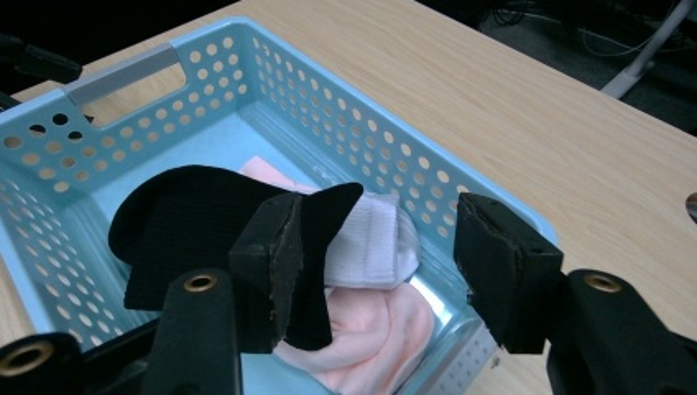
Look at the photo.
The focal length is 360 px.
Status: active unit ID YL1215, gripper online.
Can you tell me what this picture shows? A black gripper is held over a light blue plastic basket on a wooden table, with black, white and pink cloth items that look like socks inside.
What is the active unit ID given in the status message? YL1215
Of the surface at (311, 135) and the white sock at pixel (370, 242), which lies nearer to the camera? the white sock at pixel (370, 242)
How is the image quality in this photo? Slightly soft and grainy
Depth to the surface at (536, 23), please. 158 cm
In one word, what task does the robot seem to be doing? Sorting
